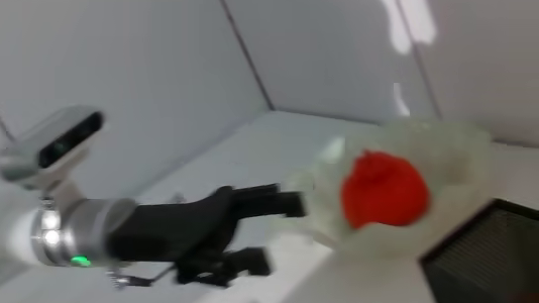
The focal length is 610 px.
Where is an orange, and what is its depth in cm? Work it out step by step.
Location: (385, 189)
Edges: (341, 191), (426, 185)
Size in pixels = √((426 - 341)² + (191 - 185)²) = 85 px
True size ≈ 8.4 cm
Distance = focal length × true size / size in pixels = 610 × 8.4 / 85 = 60.3 cm
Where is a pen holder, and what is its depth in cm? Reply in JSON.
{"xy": [489, 268], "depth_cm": 38.7}
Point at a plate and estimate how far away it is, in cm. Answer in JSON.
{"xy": [443, 143], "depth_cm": 66.0}
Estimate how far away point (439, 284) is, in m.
0.381
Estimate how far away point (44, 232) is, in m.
0.503
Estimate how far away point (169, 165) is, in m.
1.026
